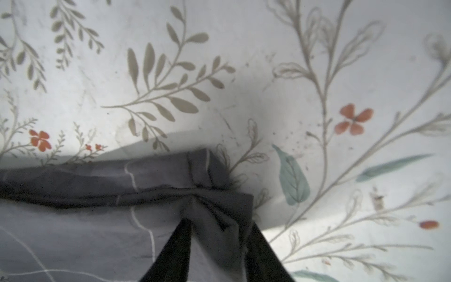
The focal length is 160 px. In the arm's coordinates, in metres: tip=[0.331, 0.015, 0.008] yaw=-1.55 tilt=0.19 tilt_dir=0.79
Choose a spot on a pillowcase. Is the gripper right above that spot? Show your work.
Pillowcase: pixel (85, 232)
Where the gripper would land: (220, 229)
Offset right in the picture: about -0.089 m
Offset up in the picture: about -0.010 m
Picture right, in the arm's axes = (cos(yaw), sin(yaw)) = (cos(-1.55), sin(-1.55)) = (0.021, -1.000)
Picture up, in the arm's axes = (-sin(yaw), cos(yaw)) = (1.000, 0.021)
Move = offset right * picture right + offset up * picture up = -0.089 * (0.021, -1.000) + (-0.010) * (1.000, 0.021) = (-0.012, 0.089) m
New position = tip + move = (0.331, 0.015) + (-0.012, 0.089) = (0.319, 0.104) m
Length of the move = sqrt((-0.012)^2 + 0.089^2) = 0.090 m
Lined up (within 0.02 m)? 0.090 >= 0.02, so no
